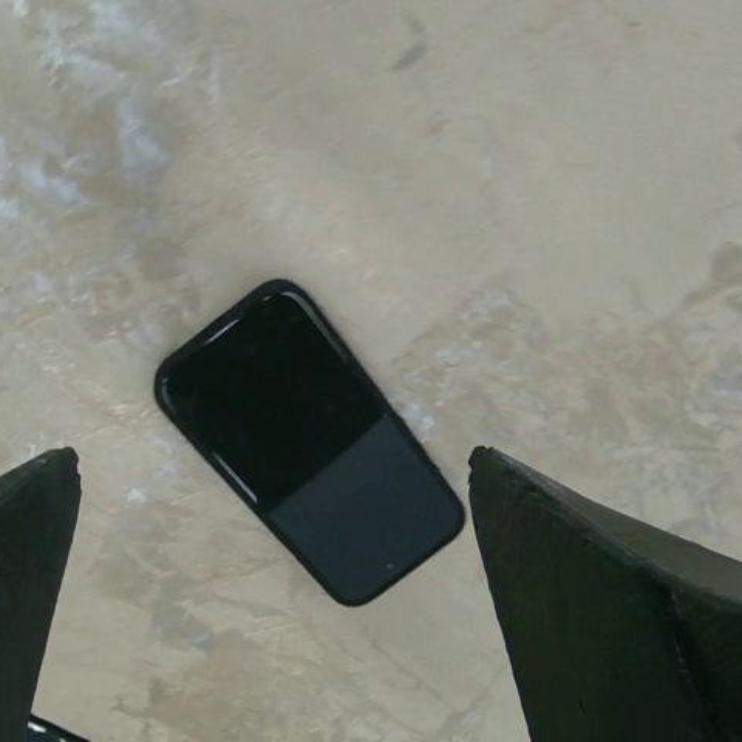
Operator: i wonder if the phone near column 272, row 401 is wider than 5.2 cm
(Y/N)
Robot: Y
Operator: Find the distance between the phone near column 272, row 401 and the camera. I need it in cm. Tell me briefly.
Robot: Depth: 28.2 cm.
